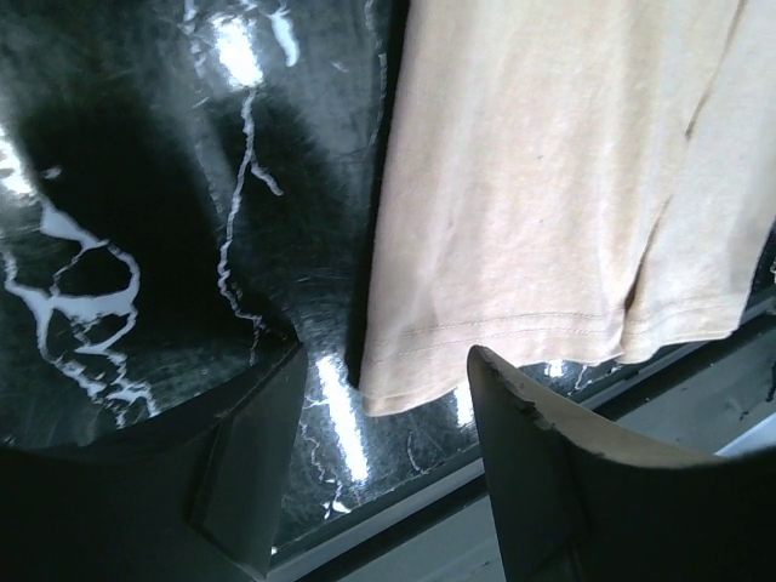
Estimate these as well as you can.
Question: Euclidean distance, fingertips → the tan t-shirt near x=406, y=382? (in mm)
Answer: 24

